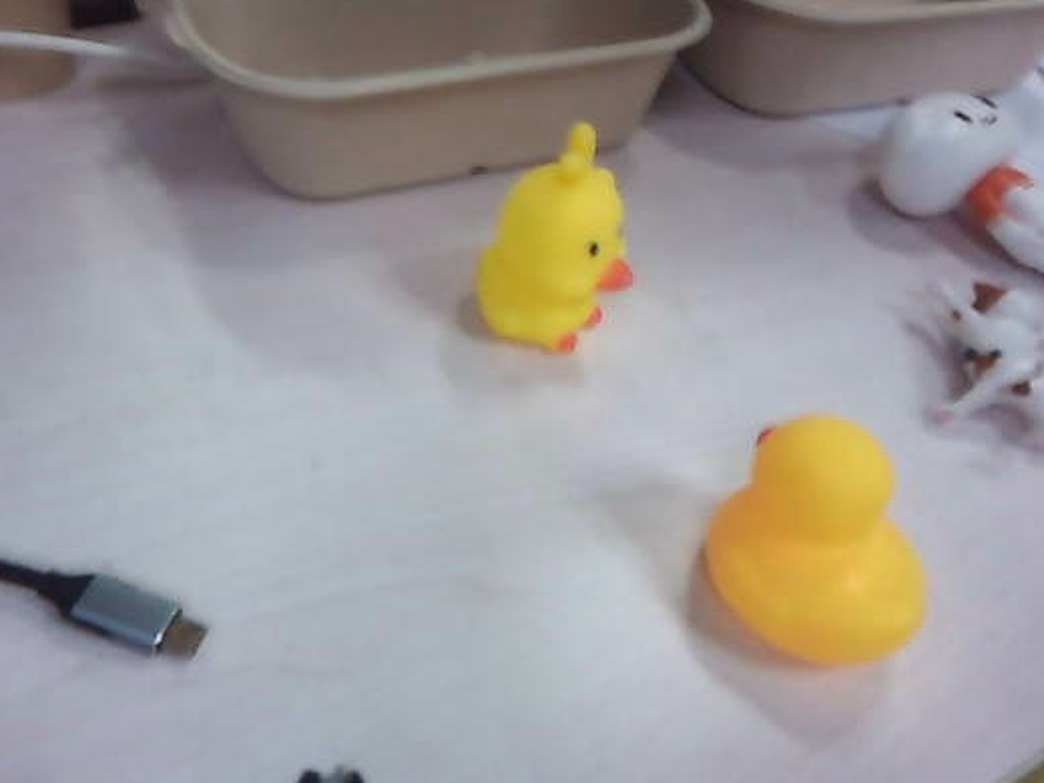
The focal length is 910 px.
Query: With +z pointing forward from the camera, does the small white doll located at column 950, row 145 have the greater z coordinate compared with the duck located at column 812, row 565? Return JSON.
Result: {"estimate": "yes"}
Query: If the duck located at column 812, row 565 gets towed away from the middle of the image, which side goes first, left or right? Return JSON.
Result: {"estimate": "right"}
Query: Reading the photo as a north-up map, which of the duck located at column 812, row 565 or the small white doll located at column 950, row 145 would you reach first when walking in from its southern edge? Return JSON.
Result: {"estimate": "the duck"}
